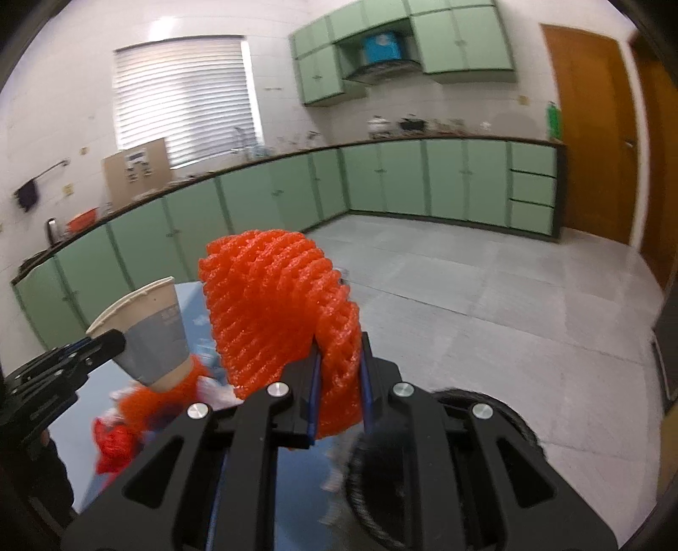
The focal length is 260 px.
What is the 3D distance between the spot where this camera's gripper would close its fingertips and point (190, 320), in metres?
0.432

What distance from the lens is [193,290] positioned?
0.552 meters

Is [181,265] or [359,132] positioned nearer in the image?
[181,265]

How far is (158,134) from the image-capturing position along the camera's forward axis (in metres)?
1.545

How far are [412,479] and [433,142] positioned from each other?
2227 mm

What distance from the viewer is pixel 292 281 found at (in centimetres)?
11.3

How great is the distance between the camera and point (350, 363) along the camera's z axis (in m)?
0.098

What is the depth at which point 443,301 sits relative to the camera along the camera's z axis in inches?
46.60

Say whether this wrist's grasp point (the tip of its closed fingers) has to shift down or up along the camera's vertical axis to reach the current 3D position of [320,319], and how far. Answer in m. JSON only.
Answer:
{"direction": "up", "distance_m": 0.020}

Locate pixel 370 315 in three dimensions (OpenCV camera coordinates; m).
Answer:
(0.139, 0.175, 1.198)

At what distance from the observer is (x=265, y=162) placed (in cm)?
188.7

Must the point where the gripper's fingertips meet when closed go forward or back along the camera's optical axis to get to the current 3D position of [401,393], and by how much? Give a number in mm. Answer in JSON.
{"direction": "back", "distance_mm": 55}

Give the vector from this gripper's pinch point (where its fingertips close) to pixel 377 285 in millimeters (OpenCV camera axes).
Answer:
(202, 9, 1284)

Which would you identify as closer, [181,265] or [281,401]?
[281,401]

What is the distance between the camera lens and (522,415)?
58.0 centimetres

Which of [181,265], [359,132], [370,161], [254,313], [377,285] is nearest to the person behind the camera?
[254,313]

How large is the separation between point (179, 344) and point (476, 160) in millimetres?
2110

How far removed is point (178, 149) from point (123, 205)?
0.744m

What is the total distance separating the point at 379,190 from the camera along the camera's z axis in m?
2.386

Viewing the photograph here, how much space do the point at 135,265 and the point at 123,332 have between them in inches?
66.08

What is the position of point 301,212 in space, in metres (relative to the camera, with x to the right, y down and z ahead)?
(-0.351, -0.592, 2.292)

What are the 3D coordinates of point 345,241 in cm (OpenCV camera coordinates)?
(3.6, -28.7, 206.2)

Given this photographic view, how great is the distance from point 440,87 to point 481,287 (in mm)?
2021

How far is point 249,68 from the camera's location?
1925 millimetres

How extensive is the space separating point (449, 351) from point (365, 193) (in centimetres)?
197.9

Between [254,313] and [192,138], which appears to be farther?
[192,138]

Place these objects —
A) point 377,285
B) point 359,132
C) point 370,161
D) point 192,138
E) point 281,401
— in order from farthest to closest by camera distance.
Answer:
point 359,132, point 370,161, point 192,138, point 377,285, point 281,401
